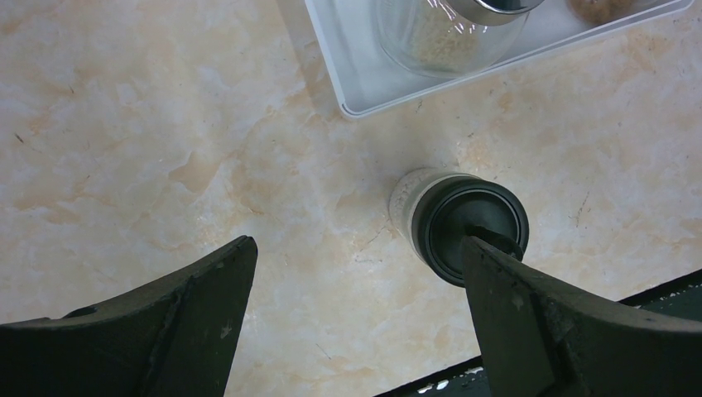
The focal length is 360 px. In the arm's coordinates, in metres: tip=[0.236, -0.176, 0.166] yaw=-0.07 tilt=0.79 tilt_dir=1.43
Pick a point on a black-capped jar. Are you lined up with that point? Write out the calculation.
Black-capped jar: at (463, 227)
Where the gripper would land if it went straight down: (344, 206)
Offset right in the picture ~ 0.061 m
Offset up in the picture ~ -0.001 m
Picture right, in the arm's axes = (cos(yaw), sin(yaw)) = (cos(-0.07), sin(-0.07)) = (0.998, -0.070)
Picture up, in the arm's axes = (-sin(yaw), cos(yaw)) = (0.070, 0.998)
Move = offset right * picture right + offset up * picture up = 0.061 * (0.998, -0.070) + (-0.001) * (0.070, 0.998) = (0.061, -0.005) m
New position = tip + move = (0.236, -0.176) + (0.061, -0.005) = (0.297, -0.181) m
Distance to move = sqrt(0.061**2 + (-0.005)**2) = 0.061 m
Lined up (within 0.02 m)? 0.061 >= 0.02, so no
